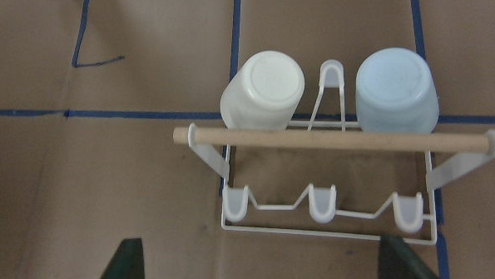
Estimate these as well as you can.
### Side of the cup at (260,97) with respect to the end effector: left or right?
Options: right | left
right

### How much reach is still needed along the approach axis to get level with the cup at (260,97)?
Options: 17cm | 8cm
17cm

### How much higher or lower than the tool line is the cup at (260,97), as seen by the wrist camera?
Options: 5cm up | 5cm down
5cm up

